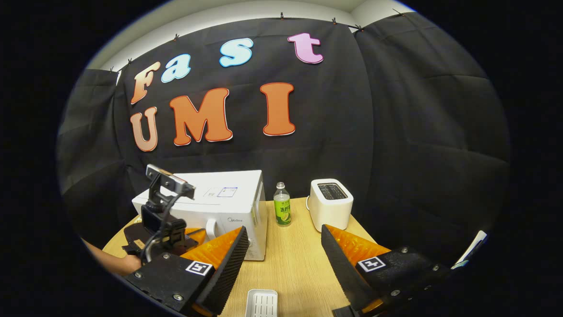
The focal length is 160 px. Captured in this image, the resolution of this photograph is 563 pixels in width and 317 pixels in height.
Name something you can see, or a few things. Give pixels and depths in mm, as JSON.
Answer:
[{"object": "bottle", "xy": [281, 211], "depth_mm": 540}, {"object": "table", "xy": [299, 267], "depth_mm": 340}]

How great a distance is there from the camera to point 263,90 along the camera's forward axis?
66.4 cm

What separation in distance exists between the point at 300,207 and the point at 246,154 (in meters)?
0.391

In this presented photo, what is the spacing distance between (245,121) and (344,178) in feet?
2.082

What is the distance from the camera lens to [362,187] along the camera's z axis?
0.842m

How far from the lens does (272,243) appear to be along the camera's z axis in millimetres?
461

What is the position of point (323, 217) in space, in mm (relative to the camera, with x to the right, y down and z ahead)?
(142, 228, 470)

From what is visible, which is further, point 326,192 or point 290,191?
point 290,191

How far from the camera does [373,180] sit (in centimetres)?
79.9

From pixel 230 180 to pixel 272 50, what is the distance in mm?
747

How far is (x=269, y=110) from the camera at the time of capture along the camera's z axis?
69.2 cm

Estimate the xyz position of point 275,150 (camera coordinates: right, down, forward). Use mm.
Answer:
(-28, -44, 742)

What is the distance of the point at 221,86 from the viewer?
2.087 feet

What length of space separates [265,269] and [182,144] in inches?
28.78

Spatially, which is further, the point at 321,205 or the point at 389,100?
the point at 389,100

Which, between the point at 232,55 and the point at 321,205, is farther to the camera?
the point at 232,55

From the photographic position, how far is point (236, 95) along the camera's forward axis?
658 millimetres

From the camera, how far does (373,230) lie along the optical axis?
2.516 ft
